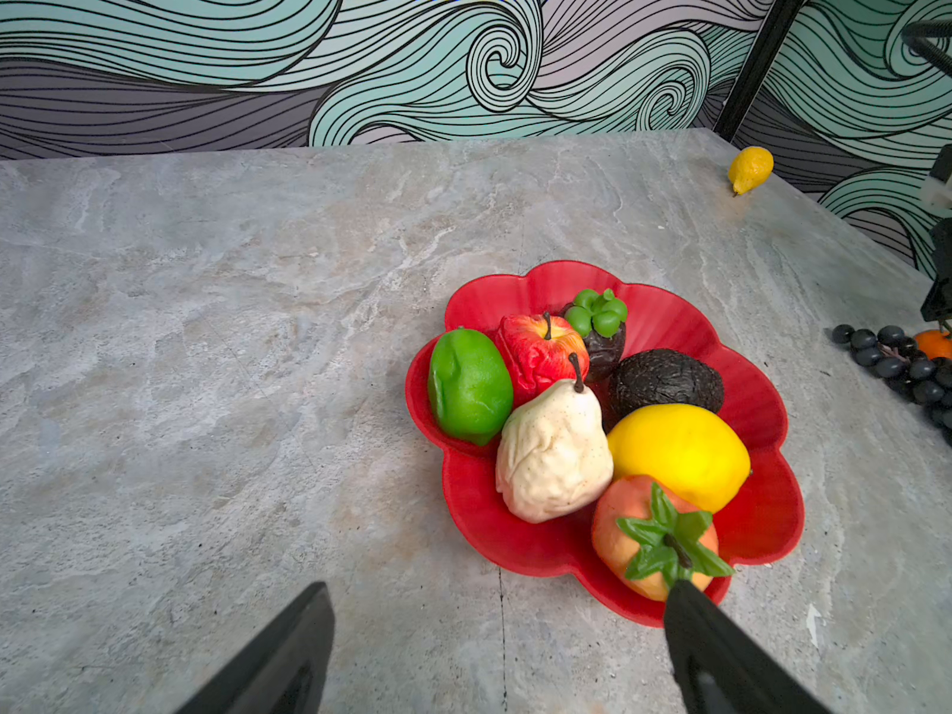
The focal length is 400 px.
Operator: Scanning sideways across the image, starting from which edge, right or left, would the red fruit bowl @ 758,524 turn up later?
Robot: left
Operator: If a pan meant to centre the avocado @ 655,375 went the wrong way, which edge of the view would the avocado drift toward, right or left?
Robot: right
Operator: If someone blew on the avocado from the side facing the middle of the photo, which way would it drift in the image, left or right?
Robot: right
